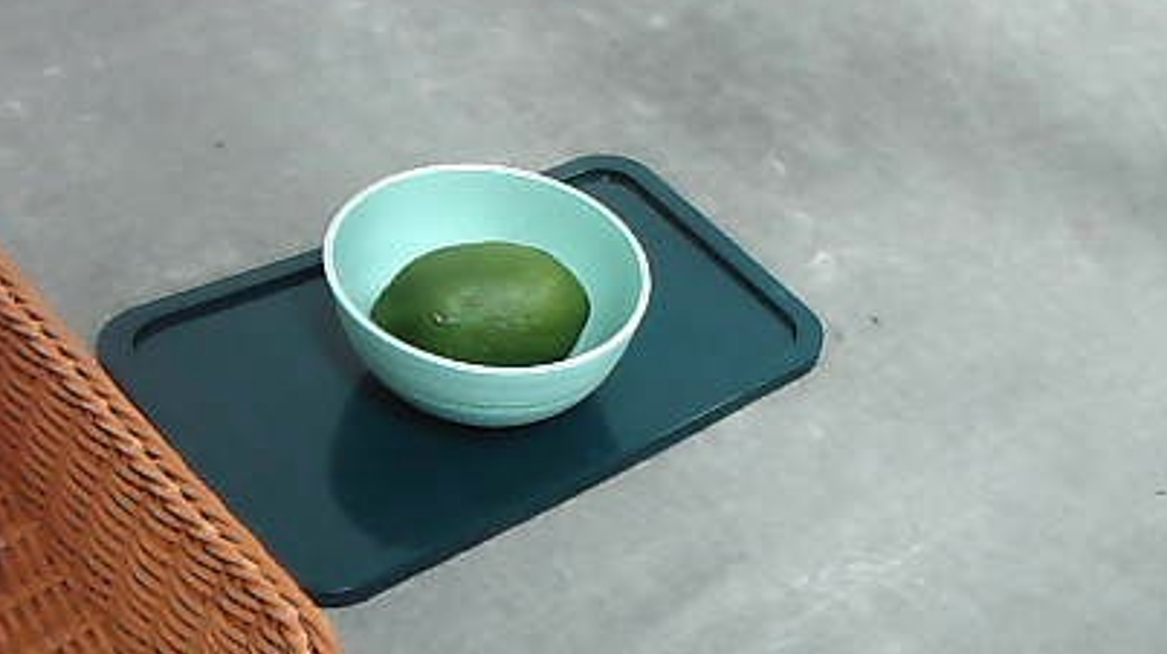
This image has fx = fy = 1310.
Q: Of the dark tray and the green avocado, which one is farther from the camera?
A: dark tray
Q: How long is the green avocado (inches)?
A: 3.0
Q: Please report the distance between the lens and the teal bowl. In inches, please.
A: 18.6
